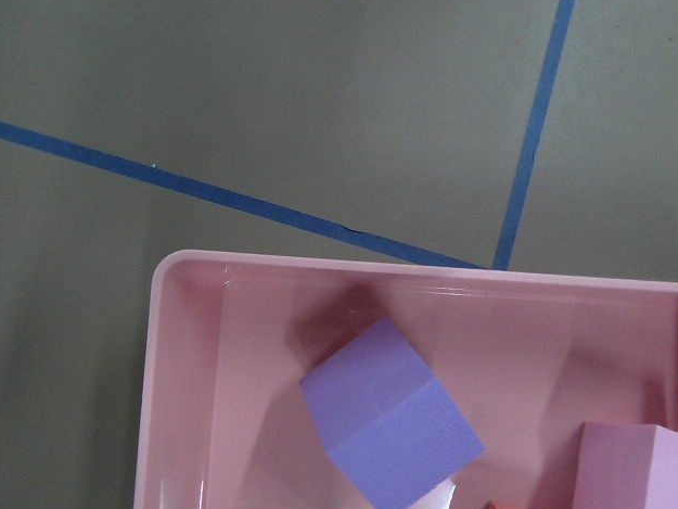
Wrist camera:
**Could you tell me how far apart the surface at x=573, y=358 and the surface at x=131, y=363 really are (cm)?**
about 27.3 centimetres

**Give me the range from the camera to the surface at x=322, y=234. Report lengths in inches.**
about 12.4 inches

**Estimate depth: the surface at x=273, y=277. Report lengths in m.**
about 0.305 metres

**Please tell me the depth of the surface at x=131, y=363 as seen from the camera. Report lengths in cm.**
about 30.6 centimetres

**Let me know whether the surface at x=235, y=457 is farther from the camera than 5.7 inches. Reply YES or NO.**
YES

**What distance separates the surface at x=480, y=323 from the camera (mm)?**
about 313 millimetres

